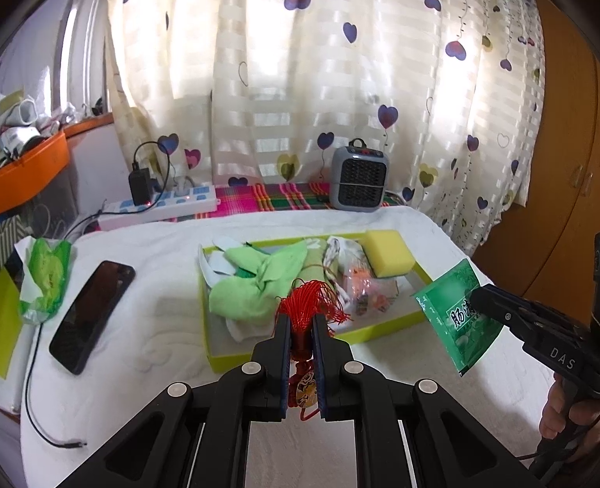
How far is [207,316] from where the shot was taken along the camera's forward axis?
8.50 inches

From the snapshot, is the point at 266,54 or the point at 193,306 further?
the point at 266,54

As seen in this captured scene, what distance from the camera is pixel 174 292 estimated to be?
26.3 centimetres

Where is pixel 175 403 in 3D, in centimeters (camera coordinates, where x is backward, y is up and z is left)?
(-5.3, -4.7, 3.7)

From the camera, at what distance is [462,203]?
828mm

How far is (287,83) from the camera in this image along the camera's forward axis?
17.36 inches

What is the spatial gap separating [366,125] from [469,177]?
55.1 centimetres

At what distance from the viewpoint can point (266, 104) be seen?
17.70 inches

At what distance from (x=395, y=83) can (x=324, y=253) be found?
1.640 feet

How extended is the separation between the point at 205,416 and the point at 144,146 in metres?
0.50

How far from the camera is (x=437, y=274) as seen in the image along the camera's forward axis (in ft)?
1.16

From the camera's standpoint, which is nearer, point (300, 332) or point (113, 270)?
point (300, 332)

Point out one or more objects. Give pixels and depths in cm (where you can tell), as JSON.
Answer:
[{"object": "green tissue pack", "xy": [46, 274]}, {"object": "grey heater", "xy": [360, 181], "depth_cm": 46.0}, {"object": "red tassel knot ornament", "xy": [309, 306], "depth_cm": 12.1}, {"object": "yellow-green tray", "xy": [230, 362]}, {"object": "black phone", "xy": [91, 311]}, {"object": "power strip", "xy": [163, 202], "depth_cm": 41.3}]

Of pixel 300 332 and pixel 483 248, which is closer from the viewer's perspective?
pixel 300 332

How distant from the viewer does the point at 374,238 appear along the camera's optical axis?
284 mm

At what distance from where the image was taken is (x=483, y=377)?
0.655ft

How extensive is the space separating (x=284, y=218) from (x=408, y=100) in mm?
440

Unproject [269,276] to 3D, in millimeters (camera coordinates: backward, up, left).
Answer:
(-232, -32, 29)
